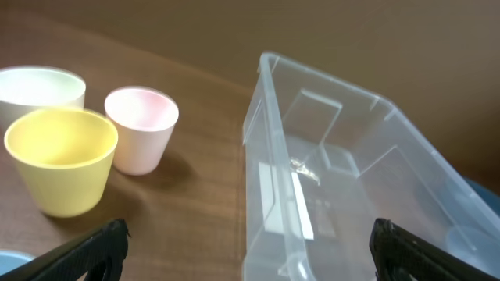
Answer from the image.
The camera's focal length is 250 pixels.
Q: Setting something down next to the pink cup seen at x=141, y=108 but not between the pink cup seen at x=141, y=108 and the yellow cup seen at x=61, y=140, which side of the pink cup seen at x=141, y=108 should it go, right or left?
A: Right.
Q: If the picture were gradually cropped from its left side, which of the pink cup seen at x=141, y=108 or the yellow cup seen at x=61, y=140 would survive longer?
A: The pink cup.
